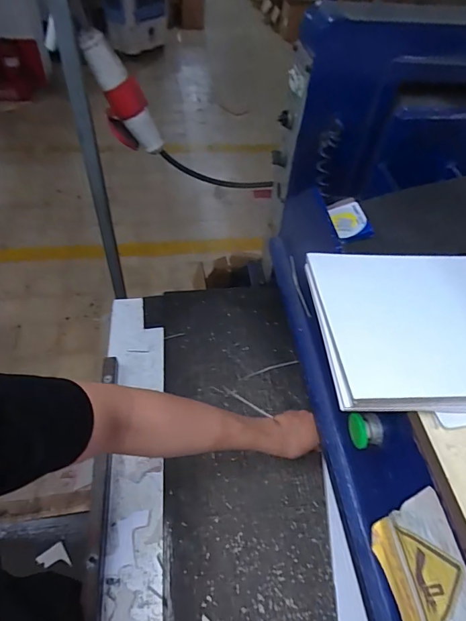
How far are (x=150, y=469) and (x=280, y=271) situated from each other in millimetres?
433

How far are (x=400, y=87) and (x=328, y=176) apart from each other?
0.565ft

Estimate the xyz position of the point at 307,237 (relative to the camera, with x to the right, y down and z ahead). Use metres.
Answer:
(0.134, -0.131, 0.734)

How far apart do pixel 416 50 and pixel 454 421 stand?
56.7 centimetres

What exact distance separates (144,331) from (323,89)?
1.857 ft

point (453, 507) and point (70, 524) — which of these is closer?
point (453, 507)

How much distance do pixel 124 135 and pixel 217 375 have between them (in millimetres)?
510

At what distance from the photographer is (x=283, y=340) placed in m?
0.86

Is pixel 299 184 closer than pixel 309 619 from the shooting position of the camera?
No

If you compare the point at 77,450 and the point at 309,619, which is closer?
the point at 77,450

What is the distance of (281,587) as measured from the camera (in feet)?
1.89

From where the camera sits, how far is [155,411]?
49.0cm

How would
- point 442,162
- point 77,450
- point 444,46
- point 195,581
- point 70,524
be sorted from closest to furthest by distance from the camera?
point 77,450 < point 195,581 < point 444,46 < point 442,162 < point 70,524

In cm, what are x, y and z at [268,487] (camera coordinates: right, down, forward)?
(5.7, 28.6, 65.7)

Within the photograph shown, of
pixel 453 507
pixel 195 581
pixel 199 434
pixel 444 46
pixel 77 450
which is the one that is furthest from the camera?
pixel 444 46

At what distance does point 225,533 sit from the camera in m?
0.61

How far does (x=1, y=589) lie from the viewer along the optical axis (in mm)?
444

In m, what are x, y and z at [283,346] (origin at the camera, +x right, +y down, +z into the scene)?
(0.104, 0.074, 0.845)

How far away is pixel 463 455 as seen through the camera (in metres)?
0.39

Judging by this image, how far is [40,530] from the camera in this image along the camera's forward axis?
51.14 inches

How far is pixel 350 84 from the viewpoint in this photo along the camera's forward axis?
2.137ft

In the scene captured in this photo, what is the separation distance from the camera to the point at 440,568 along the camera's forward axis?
14.43 inches

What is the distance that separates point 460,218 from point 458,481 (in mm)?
439
